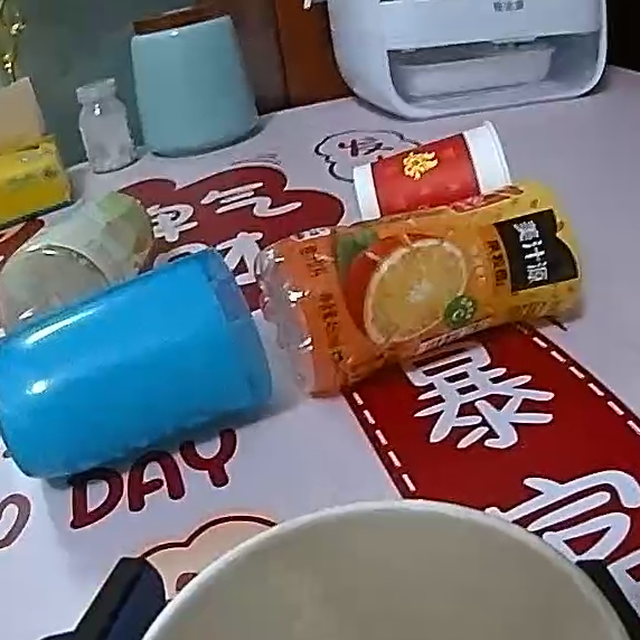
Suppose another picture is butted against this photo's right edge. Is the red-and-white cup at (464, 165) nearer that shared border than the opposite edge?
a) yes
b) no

a)

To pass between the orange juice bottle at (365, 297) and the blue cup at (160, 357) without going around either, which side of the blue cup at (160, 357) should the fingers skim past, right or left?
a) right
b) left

a)

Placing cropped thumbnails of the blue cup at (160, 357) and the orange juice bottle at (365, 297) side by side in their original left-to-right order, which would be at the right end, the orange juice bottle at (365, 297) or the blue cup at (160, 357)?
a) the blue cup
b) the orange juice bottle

b)

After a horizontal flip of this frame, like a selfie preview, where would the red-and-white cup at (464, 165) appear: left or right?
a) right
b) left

b)

